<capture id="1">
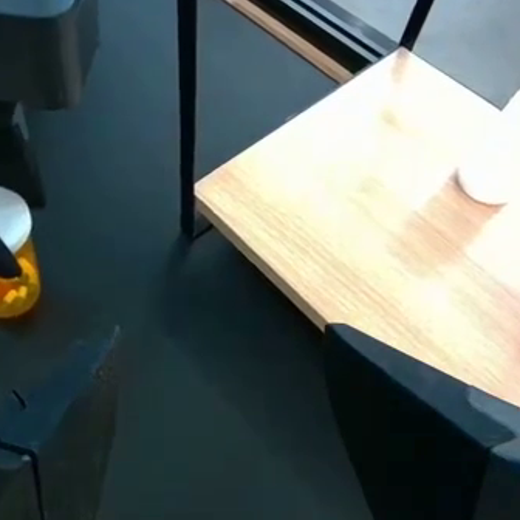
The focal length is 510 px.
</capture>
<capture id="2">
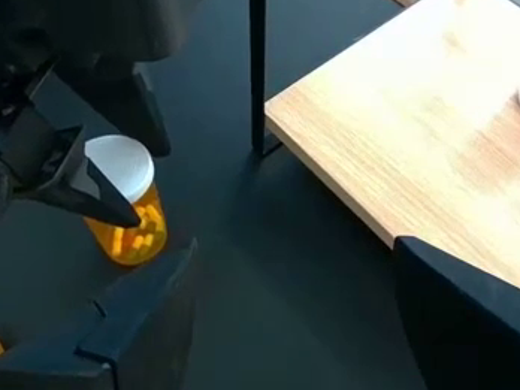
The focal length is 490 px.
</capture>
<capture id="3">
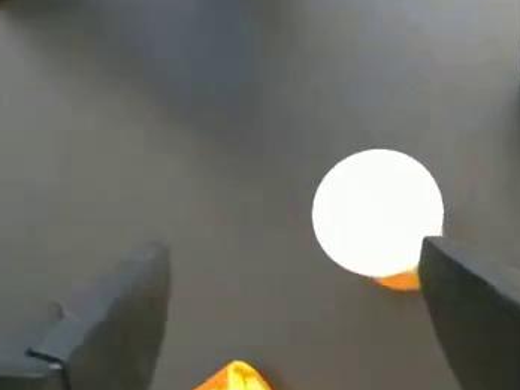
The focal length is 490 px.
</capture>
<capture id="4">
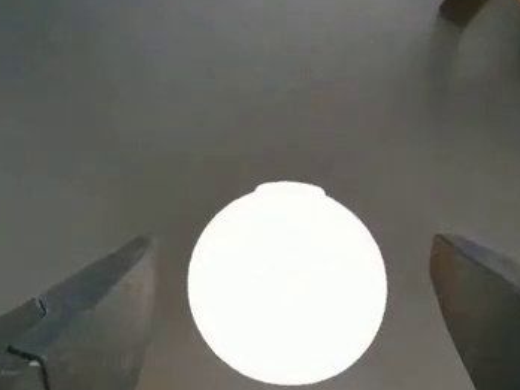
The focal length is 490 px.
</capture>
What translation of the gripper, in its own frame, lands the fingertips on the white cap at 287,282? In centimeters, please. 0.5 left; 0.4 down; 0.1 back
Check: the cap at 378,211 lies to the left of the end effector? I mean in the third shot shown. No.
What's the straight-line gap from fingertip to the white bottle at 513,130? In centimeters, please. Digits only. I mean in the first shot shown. 22.5
